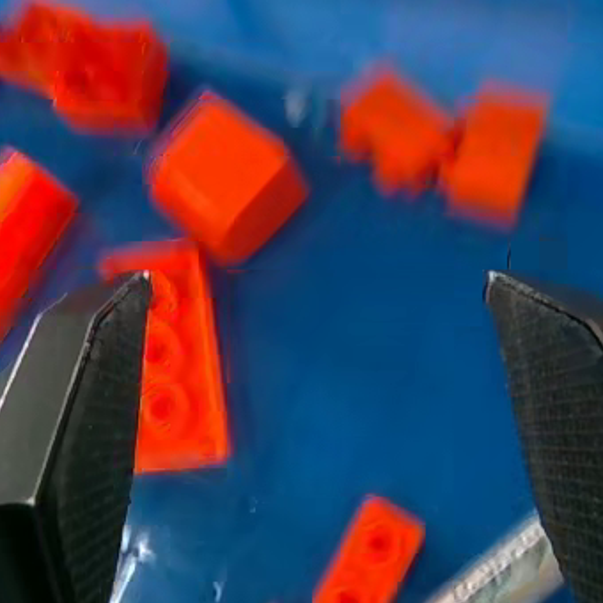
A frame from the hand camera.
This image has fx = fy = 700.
**Question:** Trimming a strip off just one side edge, which side, right or left, would you crop to cut out the battery near column 516, row 573 but keep the orange brick near column 224, row 178?
**Answer:** Right.

**Question:** Quick one: tapping the orange brick near column 224, row 178 to move it nearer the battery near column 516, row 573. right or left side, as seen in the image?
**Answer:** Left.

